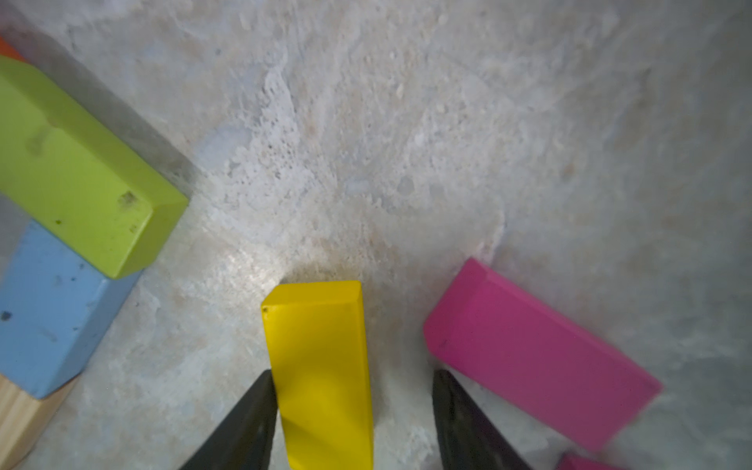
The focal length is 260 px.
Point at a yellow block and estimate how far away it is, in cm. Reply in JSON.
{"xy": [314, 327], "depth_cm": 7.9}
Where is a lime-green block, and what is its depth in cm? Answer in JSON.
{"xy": [74, 175], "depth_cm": 7.7}
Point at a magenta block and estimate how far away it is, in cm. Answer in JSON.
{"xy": [492, 330], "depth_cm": 7.7}
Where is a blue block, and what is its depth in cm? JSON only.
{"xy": [61, 302], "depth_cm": 8.8}
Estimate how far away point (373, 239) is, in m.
0.090
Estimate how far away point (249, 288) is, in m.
0.096
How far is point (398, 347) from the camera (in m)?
0.096
